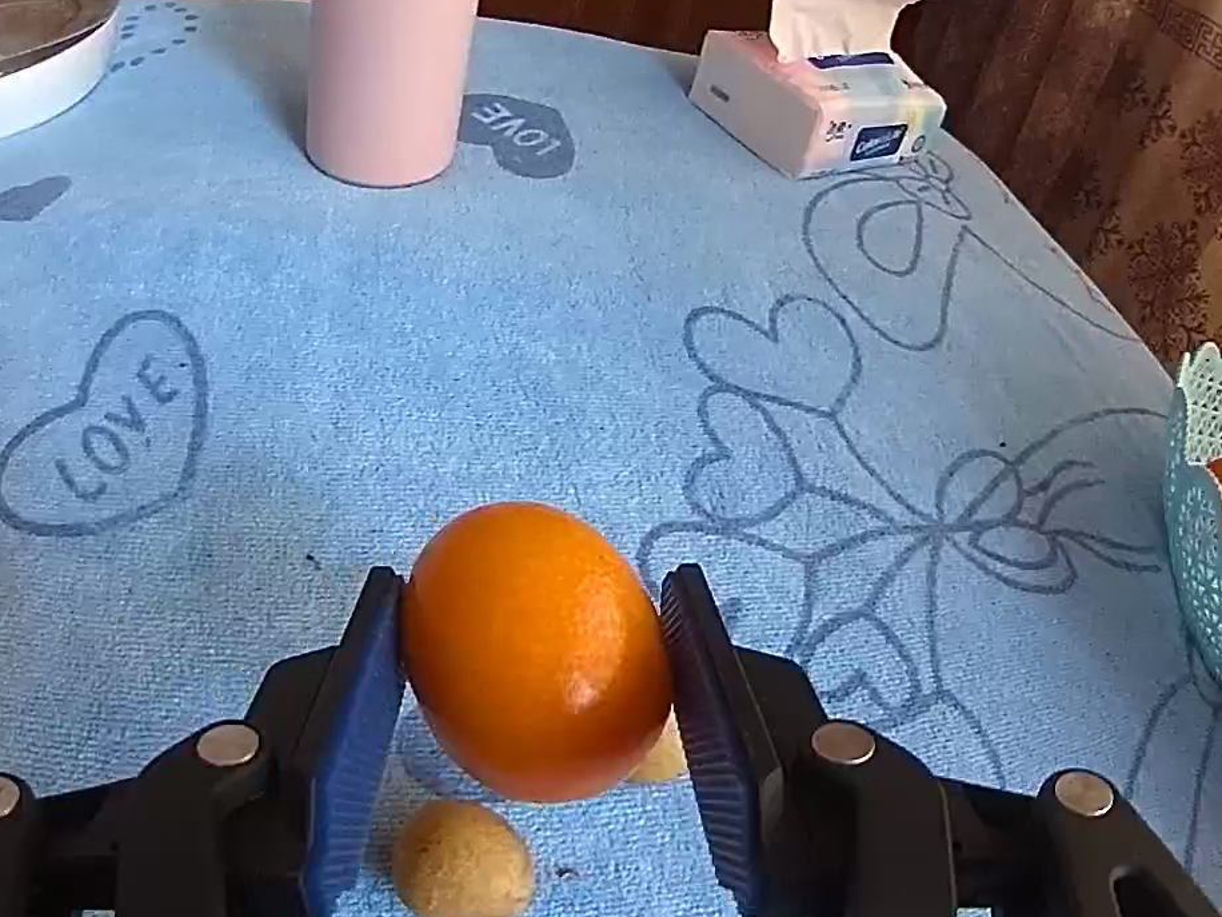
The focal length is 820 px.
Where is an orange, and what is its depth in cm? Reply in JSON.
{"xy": [531, 632], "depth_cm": 9.9}
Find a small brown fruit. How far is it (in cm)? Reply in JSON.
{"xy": [464, 873], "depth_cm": 12.3}
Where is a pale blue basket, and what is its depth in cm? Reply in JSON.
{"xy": [1221, 409], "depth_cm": 27.5}
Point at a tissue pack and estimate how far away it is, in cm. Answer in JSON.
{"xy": [813, 90], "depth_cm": 37.3}
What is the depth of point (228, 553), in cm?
18.6
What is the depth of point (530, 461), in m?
0.228
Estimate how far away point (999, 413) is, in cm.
28.8
